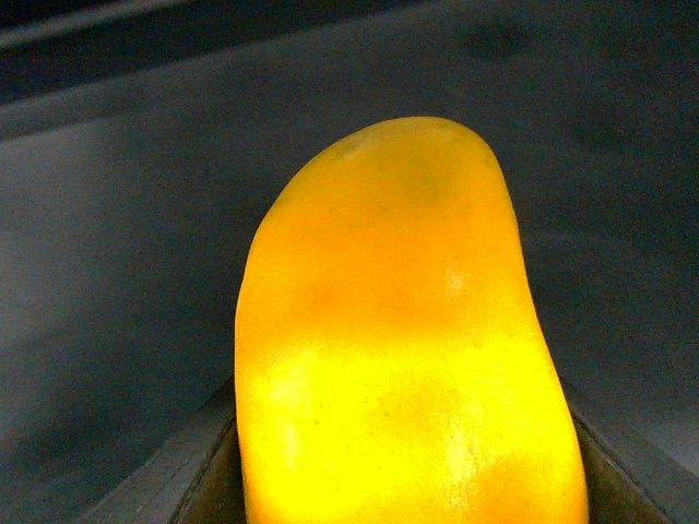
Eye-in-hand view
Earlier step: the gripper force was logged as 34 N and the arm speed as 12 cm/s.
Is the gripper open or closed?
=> The gripper's jaws can't be seen clearly enough to tell whether it is open or closed.
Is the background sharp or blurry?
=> The background is blurry.
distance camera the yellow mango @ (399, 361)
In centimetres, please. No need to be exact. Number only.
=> 7
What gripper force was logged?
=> The logged gripper force was 34 N.
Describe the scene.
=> A smooth, rounded yellow-orange object that looks like a mango fills the lower middle of the view, with its bottom cut off by the frame. Behind it is a dark grey surface, with a darker band across the upper left.
